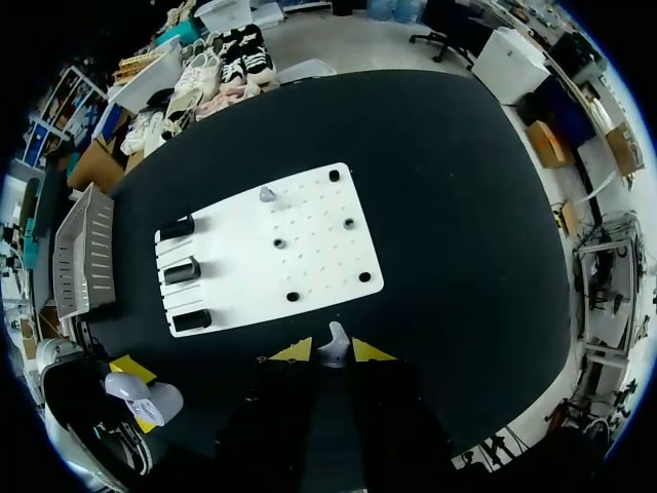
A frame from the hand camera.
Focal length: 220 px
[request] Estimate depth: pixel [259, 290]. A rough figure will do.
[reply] The distance from the camera to pixel [259, 290] is 237 mm.
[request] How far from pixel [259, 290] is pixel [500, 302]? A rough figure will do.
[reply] The actual distance between pixel [500, 302] and pixel [259, 290] is close to 322 mm.
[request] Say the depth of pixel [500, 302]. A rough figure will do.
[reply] The camera sees pixel [500, 302] at a depth of 235 mm.
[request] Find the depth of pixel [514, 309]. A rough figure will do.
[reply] Pixel [514, 309] has a depth from the camera of 233 mm.
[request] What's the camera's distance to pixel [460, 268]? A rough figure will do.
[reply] The scene depth at pixel [460, 268] is 240 mm.
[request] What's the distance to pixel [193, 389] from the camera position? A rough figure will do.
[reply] Pixel [193, 389] has a depth from the camera of 234 mm.
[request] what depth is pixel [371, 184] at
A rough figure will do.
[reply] The camera is separated from pixel [371, 184] by 252 mm.
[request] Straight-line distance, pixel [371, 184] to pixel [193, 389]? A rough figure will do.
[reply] Pixel [371, 184] and pixel [193, 389] sit about 391 mm from each other.
